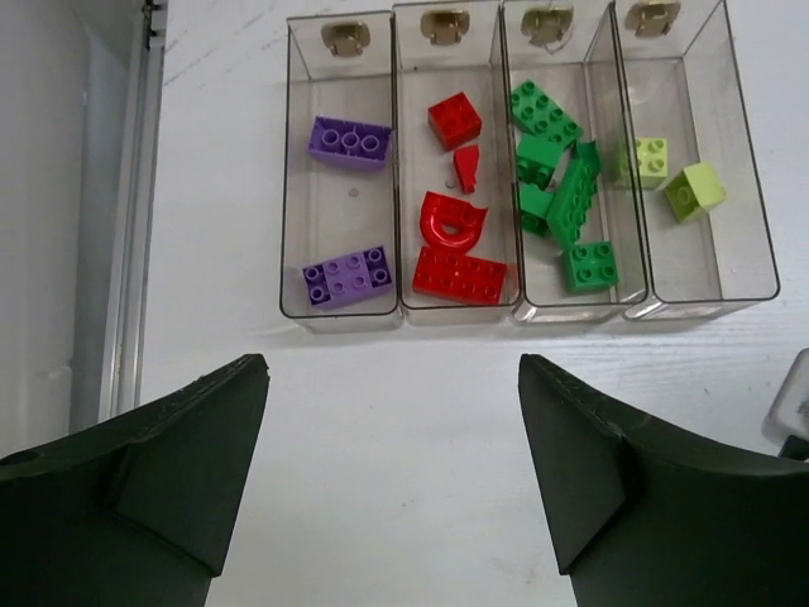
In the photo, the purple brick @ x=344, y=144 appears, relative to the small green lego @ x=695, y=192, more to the left.
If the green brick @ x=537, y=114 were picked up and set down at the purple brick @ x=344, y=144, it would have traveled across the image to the left.
